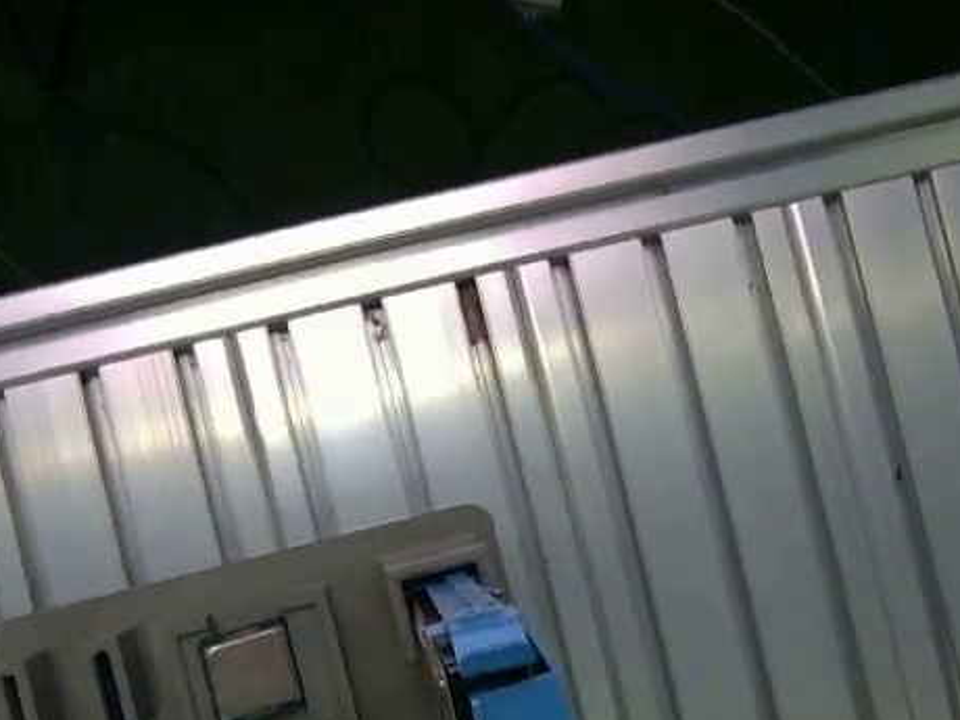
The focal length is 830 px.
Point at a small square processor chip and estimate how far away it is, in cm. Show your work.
Position in the image: (255, 673)
Endpoints: (241, 631), (264, 716)
Span in the image = √((264 − 241)² + (716 − 631)²) = 88 px
Actual span ≈ 3.4 cm
Depth = focal length × actual span ÷ span in the image = 830 × 3.4 ÷ 88 = 32.1 cm
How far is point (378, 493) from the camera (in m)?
0.341
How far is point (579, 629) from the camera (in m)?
0.341
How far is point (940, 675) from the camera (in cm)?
34.5
